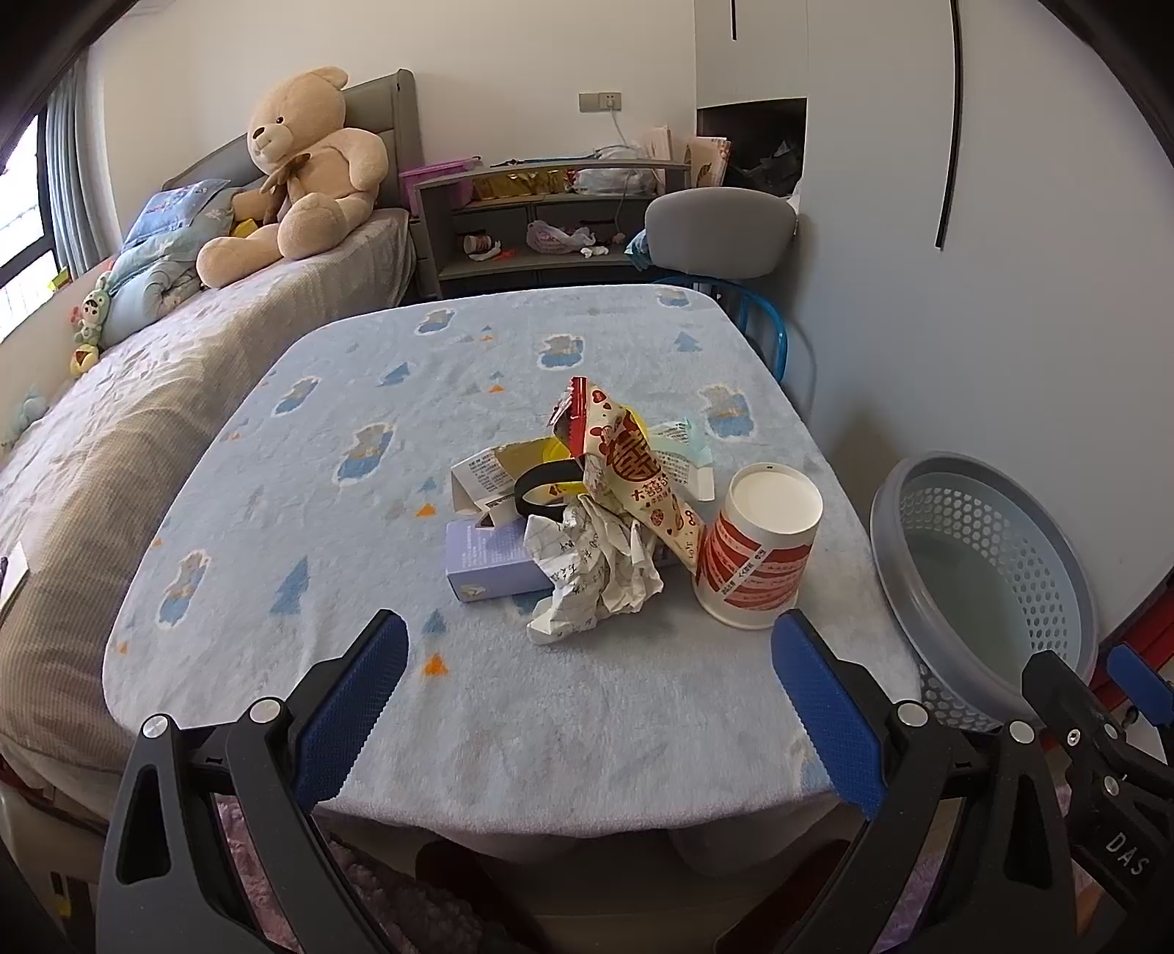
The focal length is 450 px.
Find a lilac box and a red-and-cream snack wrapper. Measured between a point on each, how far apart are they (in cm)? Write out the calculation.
Lilac box: at (486, 561), depth ≈ 25.8 cm
Red-and-cream snack wrapper: at (596, 428), depth ≈ 21.3 cm
Offset across the image ≈ 9.4 cm
Depth offset = 25.8 − 21.3 = 4.5 cm
Distance = √(offset across the image² + depth offset²) = √(9.4² + 4.5²) = 10.4 cm
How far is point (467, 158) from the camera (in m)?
1.435
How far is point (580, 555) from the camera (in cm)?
23.0
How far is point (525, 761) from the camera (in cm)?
20.4
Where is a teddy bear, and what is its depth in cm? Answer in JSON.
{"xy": [332, 166], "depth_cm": 102.4}
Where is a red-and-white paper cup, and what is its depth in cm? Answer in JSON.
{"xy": [756, 548], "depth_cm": 21.5}
